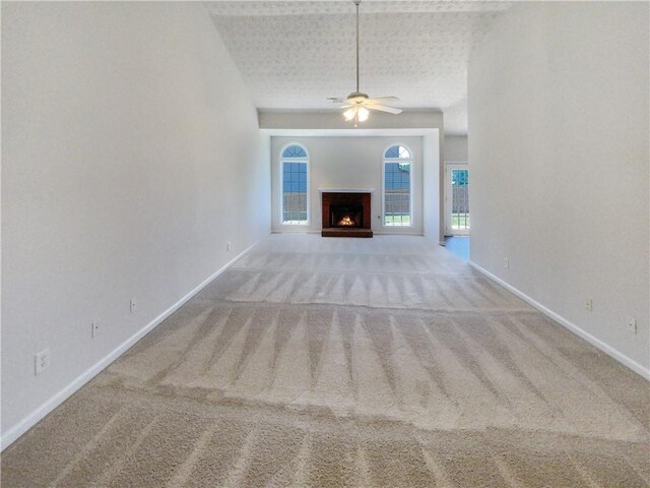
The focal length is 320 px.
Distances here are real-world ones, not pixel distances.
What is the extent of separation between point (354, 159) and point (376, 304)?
6.67 meters

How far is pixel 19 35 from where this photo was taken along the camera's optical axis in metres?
1.46

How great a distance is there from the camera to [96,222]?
199 centimetres

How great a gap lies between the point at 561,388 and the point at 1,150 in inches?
118

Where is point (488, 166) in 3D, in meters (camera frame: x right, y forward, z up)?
(2.18, 4.30, 1.04)

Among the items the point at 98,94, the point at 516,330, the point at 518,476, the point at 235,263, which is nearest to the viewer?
the point at 518,476

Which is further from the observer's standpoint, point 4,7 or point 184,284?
point 184,284

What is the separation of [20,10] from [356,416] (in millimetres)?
2481

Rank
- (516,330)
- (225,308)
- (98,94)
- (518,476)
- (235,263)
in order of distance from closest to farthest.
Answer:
(518,476) < (98,94) < (516,330) < (225,308) < (235,263)

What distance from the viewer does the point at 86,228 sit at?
6.22ft

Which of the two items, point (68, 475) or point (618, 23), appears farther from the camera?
point (618, 23)

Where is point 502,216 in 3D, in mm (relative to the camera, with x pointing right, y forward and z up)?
(2150, 3900, 339)

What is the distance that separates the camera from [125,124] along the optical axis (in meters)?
2.28

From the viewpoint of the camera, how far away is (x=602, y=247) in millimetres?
2238

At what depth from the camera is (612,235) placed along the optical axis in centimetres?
214

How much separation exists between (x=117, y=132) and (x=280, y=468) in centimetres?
224

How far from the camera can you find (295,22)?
398 centimetres

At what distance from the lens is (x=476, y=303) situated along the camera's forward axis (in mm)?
3271

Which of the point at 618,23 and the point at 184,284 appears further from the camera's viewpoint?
the point at 184,284

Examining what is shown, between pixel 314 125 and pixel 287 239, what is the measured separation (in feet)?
9.37

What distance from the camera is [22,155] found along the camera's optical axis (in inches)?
57.5

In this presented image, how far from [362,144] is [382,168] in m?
0.88

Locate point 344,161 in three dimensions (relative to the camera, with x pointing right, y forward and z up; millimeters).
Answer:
(566, 9195, 2367)
